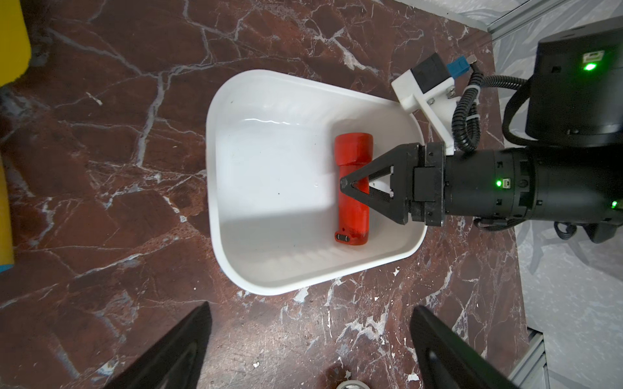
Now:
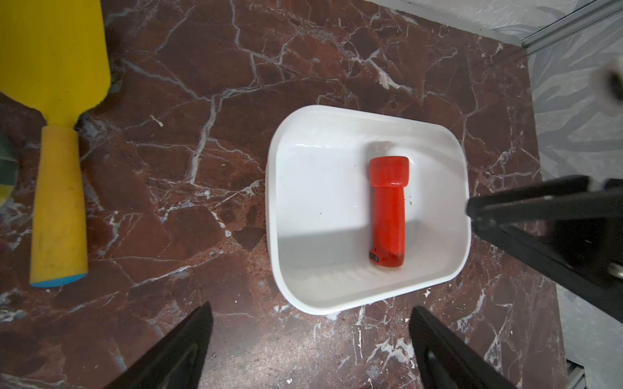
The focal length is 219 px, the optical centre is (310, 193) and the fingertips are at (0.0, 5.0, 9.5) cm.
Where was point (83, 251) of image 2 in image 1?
[6, 240]
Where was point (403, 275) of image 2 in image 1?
[364, 254]
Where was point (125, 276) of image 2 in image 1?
[65, 267]
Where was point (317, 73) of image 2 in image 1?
[277, 51]
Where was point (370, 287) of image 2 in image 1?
[330, 265]
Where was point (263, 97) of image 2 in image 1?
[218, 75]
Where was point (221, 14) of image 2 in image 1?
out of view
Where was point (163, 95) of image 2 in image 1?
[101, 70]
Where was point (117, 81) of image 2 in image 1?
[43, 53]
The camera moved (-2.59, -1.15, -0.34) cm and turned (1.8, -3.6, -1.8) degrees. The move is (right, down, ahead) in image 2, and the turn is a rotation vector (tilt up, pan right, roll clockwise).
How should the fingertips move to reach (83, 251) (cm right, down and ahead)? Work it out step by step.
Same point in image 1: (6, 240)
Lens distortion: small
Corrected for the turn = (6, 240) rotated by (-1.8, 3.6, 1.8) degrees = (40, 235)
Shift in x = 40 - 83 = -43 px
Pixels from centre = 40 - 310 = -270 px
Depth = (focal length * move right - pixels from centre * move ahead) / shift = (219 * (-2.59) - (-270) * (-0.34)) / (-43) = (-567.21 - 91.8) / (-43) = -659.01 / (-43) = 15.3 cm
Right of the camera: about -15.9 cm
Down from the camera: about 3.8 cm
Offset = (right, down, depth) - fingertips = (-15.9, 3.8, 15.3) - (0.0, 5.0, 9.5) = (-15.9, -1.2, 5.8) cm
If I closed now, would that point be between the fingertips? no
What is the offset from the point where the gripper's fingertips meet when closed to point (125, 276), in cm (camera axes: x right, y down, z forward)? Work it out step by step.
Same point in image 1: (65, 267)
Lens distortion: small
Corrected for the turn = (65, 267) rotated by (-1.8, 3.6, 1.8) degrees = (90, 263)
Shift in x = 90 - 125 = -35 px
Pixels from centre = 90 - 310 = -220 px
Depth = (focal length * move right - pixels from centre * move ahead) / shift = (219 * (-2.59) - (-220) * (-0.34)) / (-35) = (-567.21 - 74.8) / (-35) = -642.01 / (-35) = 18.3 cm
Right of the camera: about -15.5 cm
Down from the camera: about 6.5 cm
Offset = (right, down, depth) - fingertips = (-15.5, 6.5, 18.3) - (0.0, 5.0, 9.5) = (-15.5, 1.5, 8.8) cm
If I closed now, would that point be between the fingertips? no
